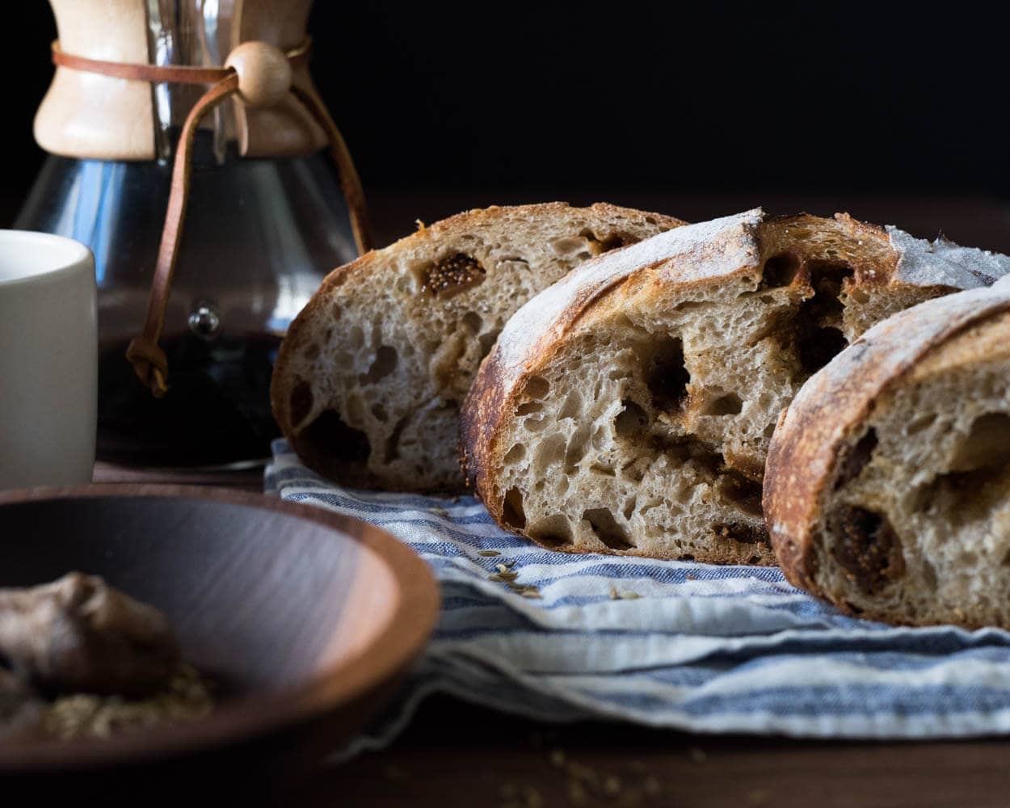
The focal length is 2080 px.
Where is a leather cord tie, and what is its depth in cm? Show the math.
Pixel: (253, 91)
Edges: (140, 379), (262, 43)
Span in the image = √((262 − 140)² + (379 − 43)²) = 357 px
True span ≈ 10.9 cm
Distance = focal length × true span / span in the image = 2080 × 10.9 / 357 = 63.5 cm
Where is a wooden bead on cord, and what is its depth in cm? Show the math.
Pixel: (261, 73)
Edges: (242, 43), (277, 102)
Span in the image = √((277 − 242)² + (102 − 43)²) = 69 px
True span ≈ 2.1 cm
Distance = focal length × true span / span in the image = 2080 × 2.1 / 69 = 63.3 cm
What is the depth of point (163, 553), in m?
0.518
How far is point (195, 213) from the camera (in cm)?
65.0
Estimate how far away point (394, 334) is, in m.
0.654
